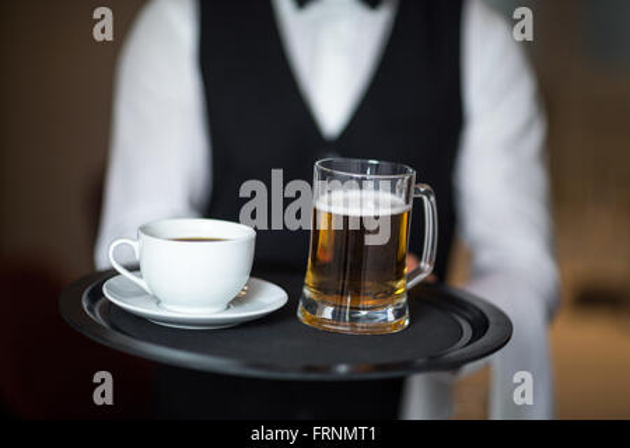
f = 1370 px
Estimate the camera's range to the white coffee cup at (191, 262). A rough figure will do.
=> 110 centimetres
Compute the norm of the vector from the spot at (216, 255) to the white coffee cup at (191, 262). A rough figure will do.
=> 2 centimetres
From the beer mug at (364, 247), how far is the white saucer at (226, 318)? A rough figure will do.
=> 13 centimetres
